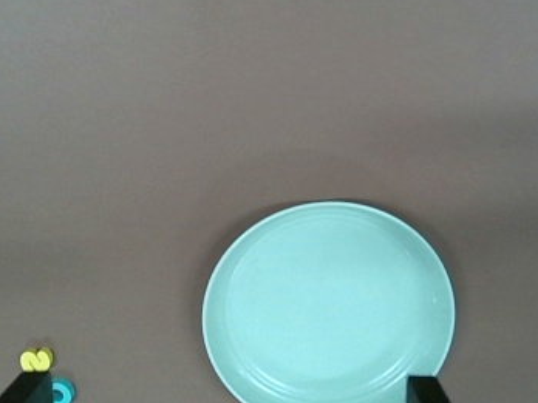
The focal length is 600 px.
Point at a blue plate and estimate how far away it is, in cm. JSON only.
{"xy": [326, 306], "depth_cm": 48.8}
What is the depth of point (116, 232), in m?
0.480
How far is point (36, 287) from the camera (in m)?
0.491
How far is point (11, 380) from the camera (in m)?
0.511
